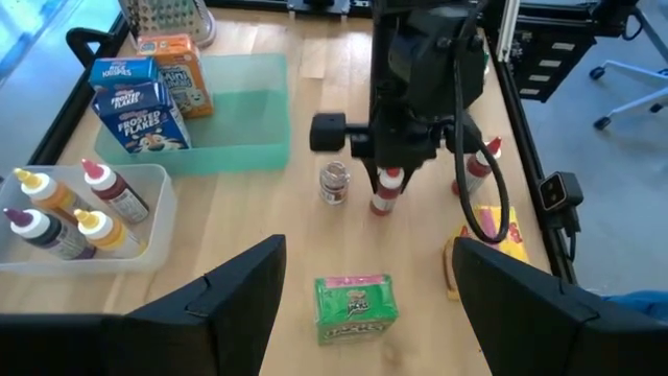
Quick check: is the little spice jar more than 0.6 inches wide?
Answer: yes
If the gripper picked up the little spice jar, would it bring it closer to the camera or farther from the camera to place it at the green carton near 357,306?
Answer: closer
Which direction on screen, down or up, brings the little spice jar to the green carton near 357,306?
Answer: down
